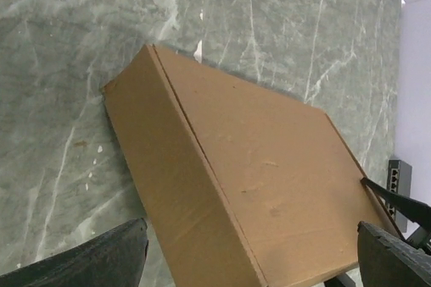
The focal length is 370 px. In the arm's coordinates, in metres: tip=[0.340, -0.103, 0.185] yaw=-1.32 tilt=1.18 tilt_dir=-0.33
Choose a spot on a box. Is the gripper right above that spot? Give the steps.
Box: pixel (246, 166)
Spot straight below the gripper: (56, 207)
Offset right in the image ≈ 0.076 m
Offset up in the image ≈ 0.029 m
Image right, in the arm's axes = (cos(yaw), sin(yaw)) = (cos(-1.32), sin(-1.32)) = (0.248, -0.969)
Image up, in the arm's axes = (-sin(yaw), cos(yaw)) = (0.969, 0.248)
Move = offset right · image right + offset up · image up = 0.076 · (0.248, -0.969) + 0.029 · (0.969, 0.248) = (0.047, -0.066) m
Target = tip + move = (0.340, -0.103) + (0.047, -0.066) = (0.387, -0.169) m
Distance to move = √(0.047² + (-0.066)²) = 0.081 m
Lined up (within 0.02 m)? 0.081 ≥ 0.02, so no
